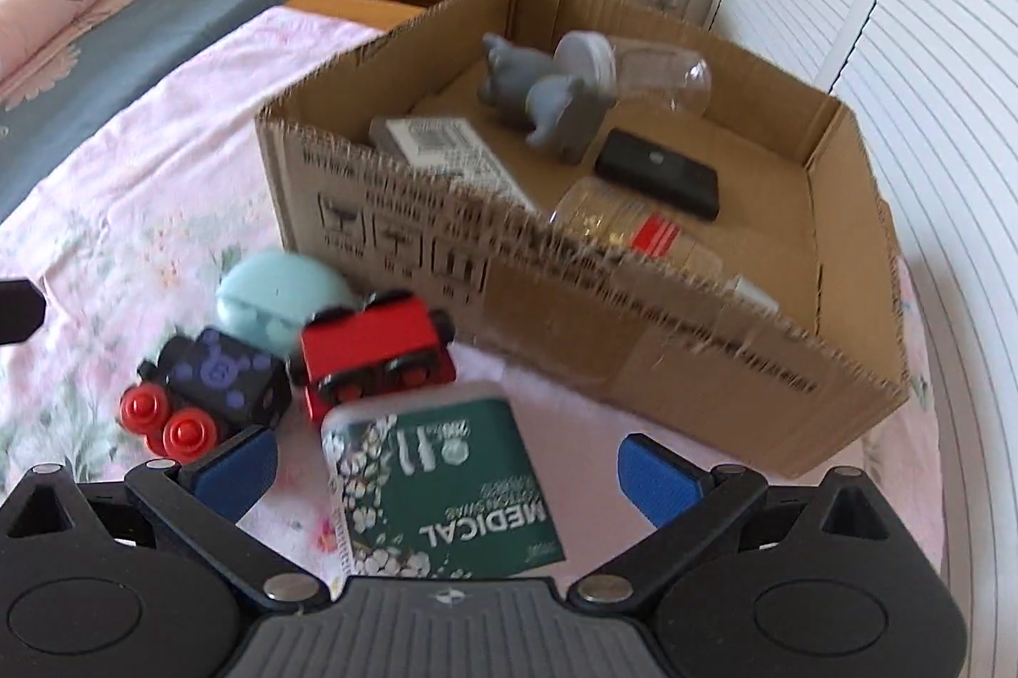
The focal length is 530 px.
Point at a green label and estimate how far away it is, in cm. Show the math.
Position in the image: (438, 493)
Edge pixels: (333, 515), (536, 480)
Apparent span = √((536 - 333)² + (515 - 480)²) = 206 px
Physical span ≈ 5.8 cm
Distance = focal length · physical span / apparent span = 530 · 5.8 / 206 = 14.9 cm
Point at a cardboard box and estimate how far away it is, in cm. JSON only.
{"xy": [619, 325], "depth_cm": 16.6}
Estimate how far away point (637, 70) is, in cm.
26.6
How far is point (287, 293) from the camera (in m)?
0.198
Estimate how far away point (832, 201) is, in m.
0.247
